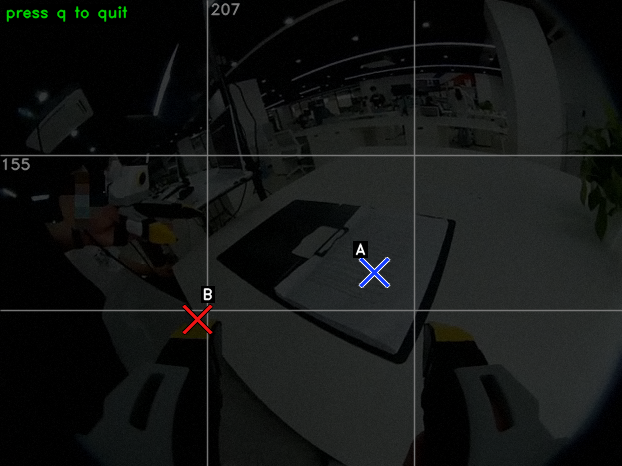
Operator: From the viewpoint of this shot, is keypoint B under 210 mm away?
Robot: no
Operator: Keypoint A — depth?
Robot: Somewhere near 309 mm.
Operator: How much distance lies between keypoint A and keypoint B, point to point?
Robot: I'd say 344 mm.
